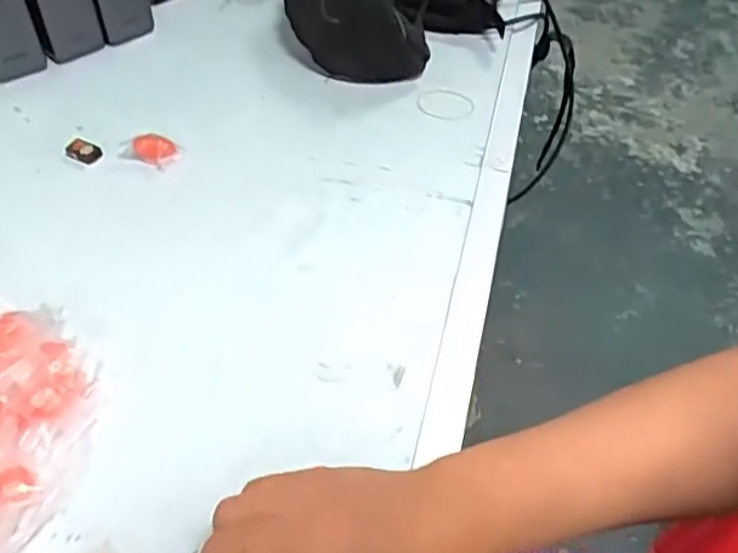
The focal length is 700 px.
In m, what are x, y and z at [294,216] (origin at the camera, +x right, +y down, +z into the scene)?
(-0.058, -0.047, 0.541)

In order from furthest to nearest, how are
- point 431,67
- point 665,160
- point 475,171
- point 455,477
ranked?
point 665,160
point 431,67
point 475,171
point 455,477

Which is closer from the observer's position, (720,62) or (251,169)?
(251,169)

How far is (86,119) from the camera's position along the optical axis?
2.068ft

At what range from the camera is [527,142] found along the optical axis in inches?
71.38

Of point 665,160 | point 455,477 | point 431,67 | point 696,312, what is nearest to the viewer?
point 455,477

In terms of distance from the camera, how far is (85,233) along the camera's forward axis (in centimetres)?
53.1

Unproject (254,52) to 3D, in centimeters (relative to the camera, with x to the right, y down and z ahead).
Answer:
(-11.8, -23.0, 71.9)

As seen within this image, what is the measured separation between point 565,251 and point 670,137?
21.14 inches

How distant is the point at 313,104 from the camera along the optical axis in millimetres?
650

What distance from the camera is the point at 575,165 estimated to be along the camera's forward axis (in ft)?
5.628

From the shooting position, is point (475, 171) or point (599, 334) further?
point (599, 334)

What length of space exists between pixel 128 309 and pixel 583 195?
4.524 ft

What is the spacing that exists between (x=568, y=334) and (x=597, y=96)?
953mm

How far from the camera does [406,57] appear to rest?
678mm

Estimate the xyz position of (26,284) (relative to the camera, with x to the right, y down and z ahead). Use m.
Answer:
(-0.237, 0.005, 0.483)

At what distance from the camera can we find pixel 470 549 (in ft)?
1.028

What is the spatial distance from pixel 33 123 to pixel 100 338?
276 mm

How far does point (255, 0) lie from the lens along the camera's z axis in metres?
0.784

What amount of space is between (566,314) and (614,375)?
0.534 ft

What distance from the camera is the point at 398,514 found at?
321 millimetres

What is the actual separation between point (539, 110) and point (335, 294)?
165.5 cm

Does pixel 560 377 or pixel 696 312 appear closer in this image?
pixel 560 377
